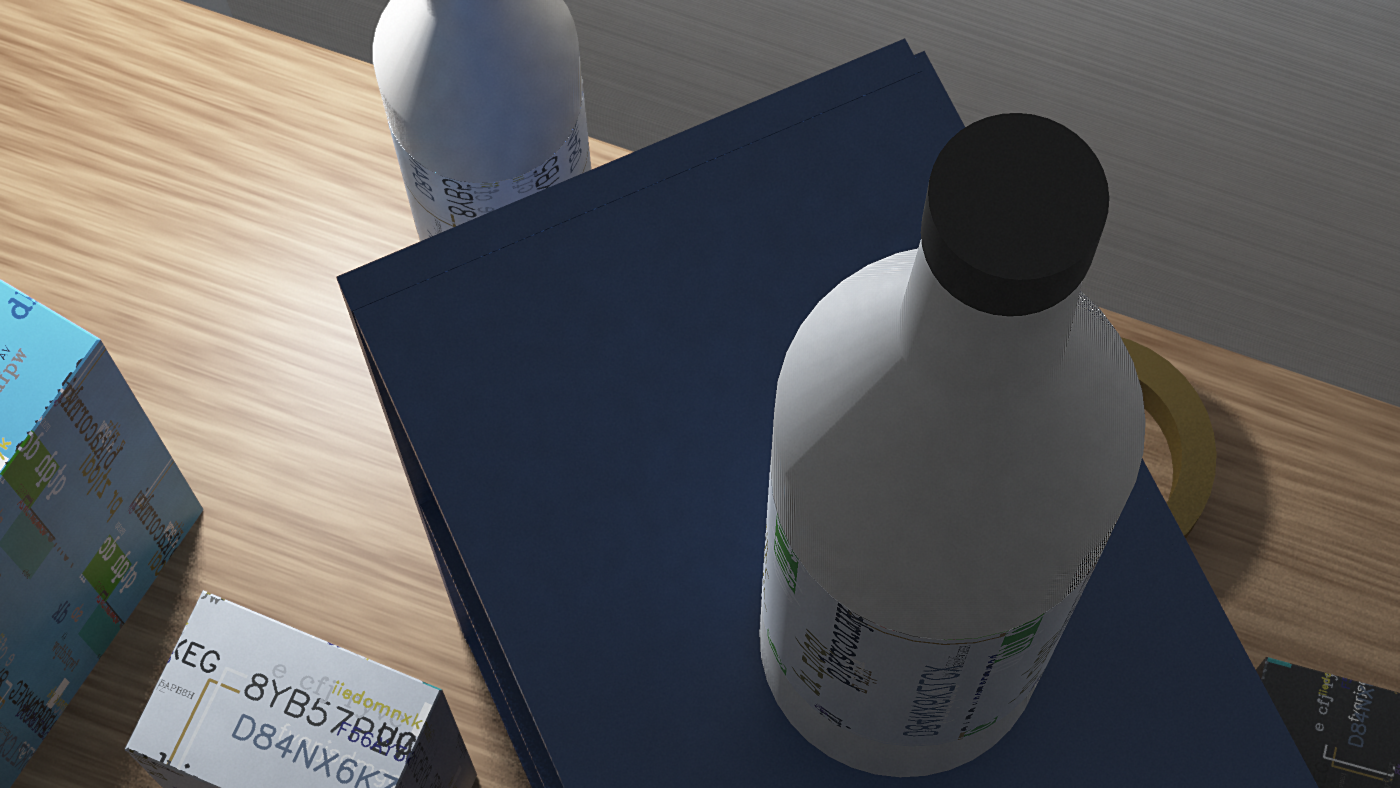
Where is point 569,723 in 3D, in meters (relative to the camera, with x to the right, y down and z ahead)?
(-0.035, 0.088, 0.735)

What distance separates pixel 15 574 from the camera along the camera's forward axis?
3.295 feet

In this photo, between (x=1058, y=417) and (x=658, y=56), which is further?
(x=658, y=56)

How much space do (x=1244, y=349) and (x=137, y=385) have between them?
2.542 feet

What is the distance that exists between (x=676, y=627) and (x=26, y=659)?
407mm

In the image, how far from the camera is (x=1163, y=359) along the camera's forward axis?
3.782ft

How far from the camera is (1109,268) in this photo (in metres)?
1.66

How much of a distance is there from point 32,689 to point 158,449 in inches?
4.26

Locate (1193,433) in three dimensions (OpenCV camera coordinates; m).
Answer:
(0.204, 0.016, 1.142)

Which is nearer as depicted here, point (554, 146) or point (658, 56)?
point (554, 146)

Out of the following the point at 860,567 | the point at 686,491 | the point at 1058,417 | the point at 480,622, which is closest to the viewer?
the point at 1058,417

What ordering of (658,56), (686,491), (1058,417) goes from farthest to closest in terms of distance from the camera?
(658,56) → (686,491) → (1058,417)

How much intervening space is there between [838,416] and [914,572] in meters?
0.04

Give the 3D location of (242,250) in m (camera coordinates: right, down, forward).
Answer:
(-0.198, -0.062, 1.196)

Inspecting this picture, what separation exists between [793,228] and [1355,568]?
0.46m

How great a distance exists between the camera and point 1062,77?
145.3cm

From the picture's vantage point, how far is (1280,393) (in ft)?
3.85

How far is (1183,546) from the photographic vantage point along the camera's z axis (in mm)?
750

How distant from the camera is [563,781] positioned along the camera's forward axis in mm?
730

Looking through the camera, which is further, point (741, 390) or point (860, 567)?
point (741, 390)

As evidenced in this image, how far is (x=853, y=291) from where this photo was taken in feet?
1.83

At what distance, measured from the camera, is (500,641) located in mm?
742

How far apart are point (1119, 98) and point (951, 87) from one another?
0.10 meters
